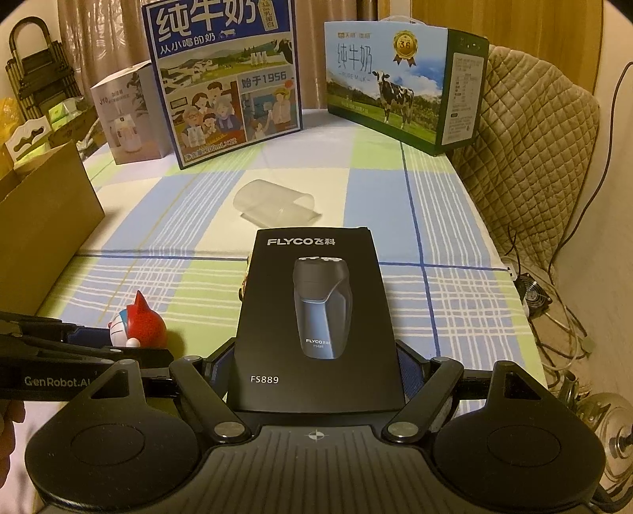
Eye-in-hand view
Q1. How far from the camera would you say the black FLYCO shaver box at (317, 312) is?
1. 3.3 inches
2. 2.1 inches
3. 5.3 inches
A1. 3.

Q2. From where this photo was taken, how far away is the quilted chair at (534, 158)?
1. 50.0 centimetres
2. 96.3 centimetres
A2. 1.

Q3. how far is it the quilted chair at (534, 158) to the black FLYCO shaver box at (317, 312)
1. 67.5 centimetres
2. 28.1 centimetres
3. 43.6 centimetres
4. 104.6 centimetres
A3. 1.

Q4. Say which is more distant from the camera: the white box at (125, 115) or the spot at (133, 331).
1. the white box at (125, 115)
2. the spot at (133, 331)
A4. 1.

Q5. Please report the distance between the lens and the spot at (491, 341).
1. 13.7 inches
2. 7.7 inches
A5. 2.

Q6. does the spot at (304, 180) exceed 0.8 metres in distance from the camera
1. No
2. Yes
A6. 1.

